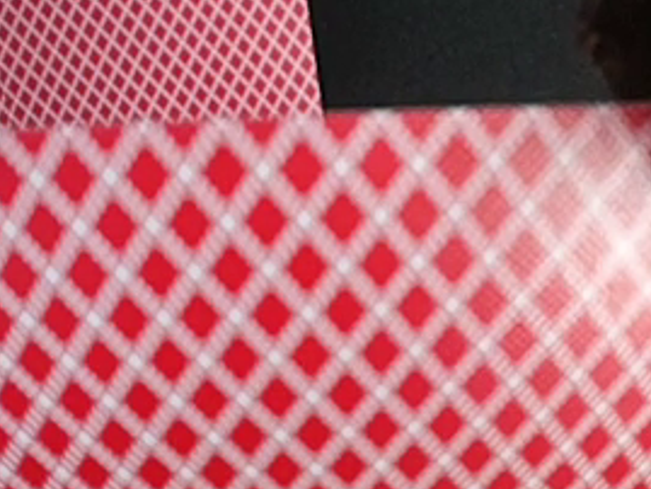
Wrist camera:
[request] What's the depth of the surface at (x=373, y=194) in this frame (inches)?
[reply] about 1.6 inches
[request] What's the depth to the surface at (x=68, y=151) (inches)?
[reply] about 1.6 inches
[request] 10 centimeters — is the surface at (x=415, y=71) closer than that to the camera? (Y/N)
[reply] N
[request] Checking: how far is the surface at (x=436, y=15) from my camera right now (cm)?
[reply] about 15.9 centimeters
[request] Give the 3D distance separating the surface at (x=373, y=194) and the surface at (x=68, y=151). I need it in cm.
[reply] about 1.6 centimeters
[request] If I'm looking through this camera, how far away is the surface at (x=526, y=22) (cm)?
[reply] about 16.1 centimeters
